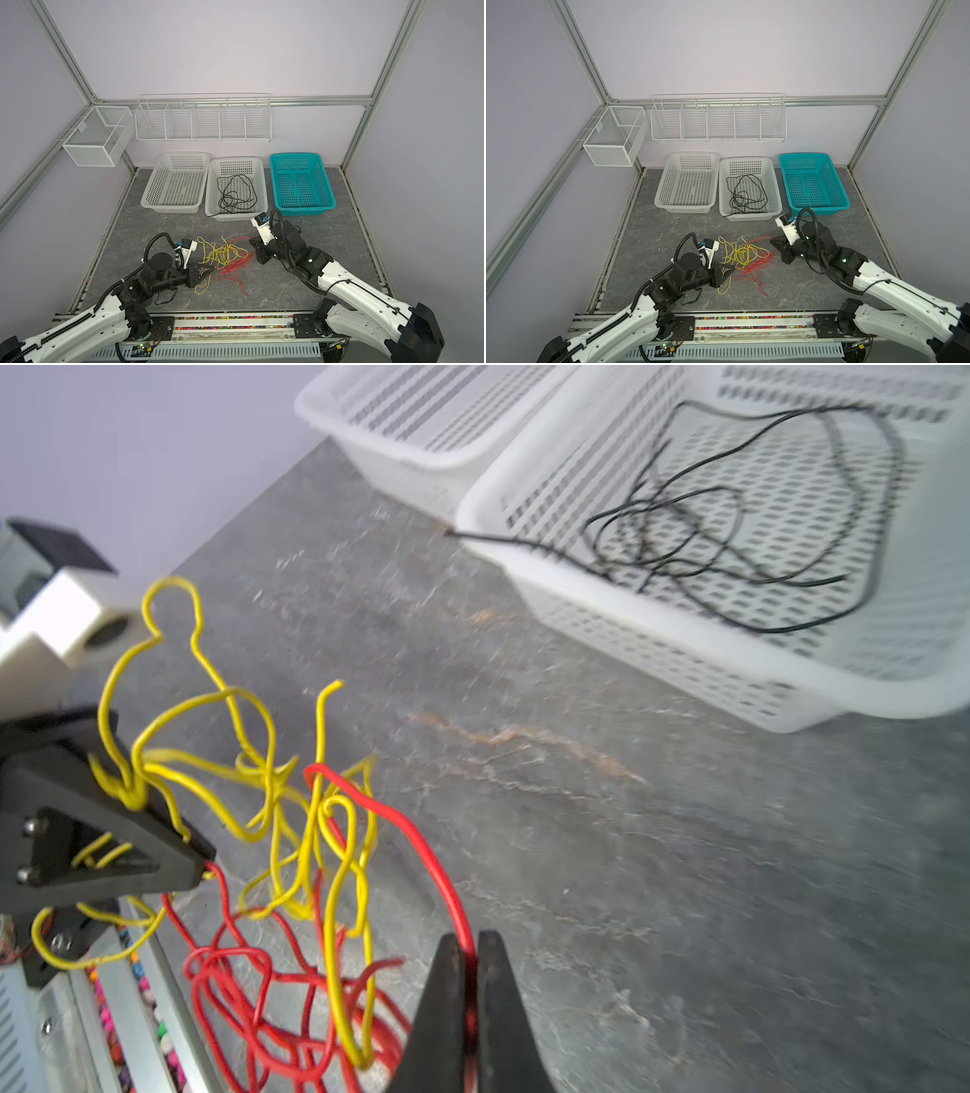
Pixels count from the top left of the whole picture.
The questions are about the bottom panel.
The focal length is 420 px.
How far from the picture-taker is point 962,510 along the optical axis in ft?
0.81

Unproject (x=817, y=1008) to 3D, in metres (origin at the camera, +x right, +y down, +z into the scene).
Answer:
(0.158, 0.125, 0.213)

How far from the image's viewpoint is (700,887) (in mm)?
245

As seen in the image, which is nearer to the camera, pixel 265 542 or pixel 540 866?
pixel 540 866

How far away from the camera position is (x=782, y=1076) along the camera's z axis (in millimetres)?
206

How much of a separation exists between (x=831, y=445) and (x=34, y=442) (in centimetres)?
77.7

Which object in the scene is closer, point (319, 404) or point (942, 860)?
point (942, 860)

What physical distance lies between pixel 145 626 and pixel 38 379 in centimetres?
48.8

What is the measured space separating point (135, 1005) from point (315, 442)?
0.66 meters

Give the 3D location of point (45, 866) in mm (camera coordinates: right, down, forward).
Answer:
(-187, 54, 174)

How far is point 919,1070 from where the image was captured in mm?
198

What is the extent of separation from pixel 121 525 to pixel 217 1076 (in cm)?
58.9

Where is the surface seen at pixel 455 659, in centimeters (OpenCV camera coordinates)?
(-2.6, -5.6, 35.6)

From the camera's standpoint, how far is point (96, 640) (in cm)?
16.5

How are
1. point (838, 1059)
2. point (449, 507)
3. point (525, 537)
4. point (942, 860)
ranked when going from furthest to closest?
1. point (449, 507)
2. point (525, 537)
3. point (942, 860)
4. point (838, 1059)

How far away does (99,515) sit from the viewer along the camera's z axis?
49.2 centimetres

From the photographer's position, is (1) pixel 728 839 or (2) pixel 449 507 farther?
(2) pixel 449 507

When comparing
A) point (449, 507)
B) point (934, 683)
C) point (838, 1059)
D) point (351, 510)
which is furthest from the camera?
point (351, 510)

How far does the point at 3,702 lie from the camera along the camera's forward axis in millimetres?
167

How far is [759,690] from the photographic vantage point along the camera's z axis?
224mm

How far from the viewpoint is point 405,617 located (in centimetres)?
39.2

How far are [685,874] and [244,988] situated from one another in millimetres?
285

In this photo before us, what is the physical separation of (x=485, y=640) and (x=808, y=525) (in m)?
0.26
